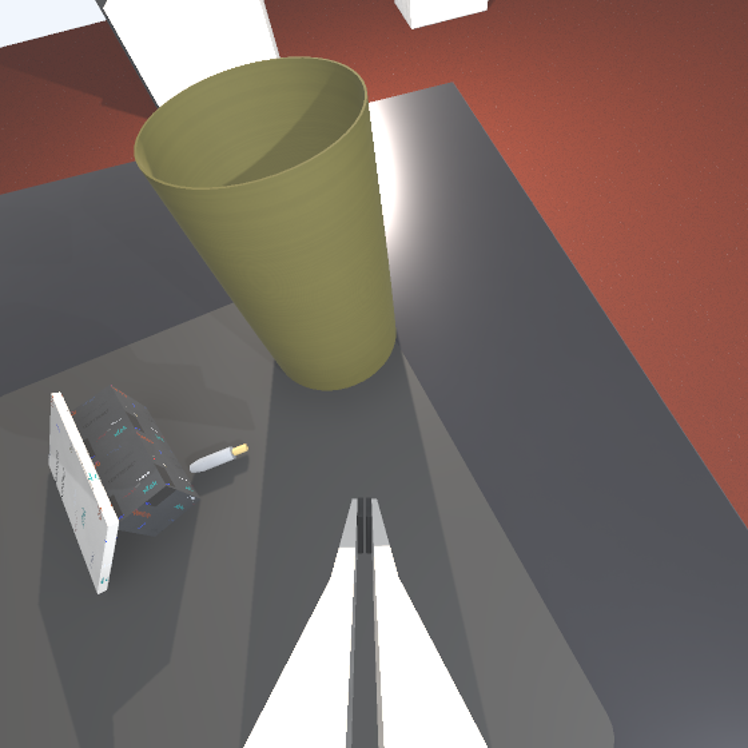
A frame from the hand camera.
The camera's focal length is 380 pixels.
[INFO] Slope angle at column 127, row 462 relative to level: 0 deg
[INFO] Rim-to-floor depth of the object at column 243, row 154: 7 inches
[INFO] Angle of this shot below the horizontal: 59 deg
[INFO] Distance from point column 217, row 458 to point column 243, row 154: 8 inches
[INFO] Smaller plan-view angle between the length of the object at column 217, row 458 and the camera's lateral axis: 20 deg
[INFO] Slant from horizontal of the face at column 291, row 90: 90 deg
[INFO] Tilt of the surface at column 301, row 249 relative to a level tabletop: 90 deg
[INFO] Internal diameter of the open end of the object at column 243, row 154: 4 inches
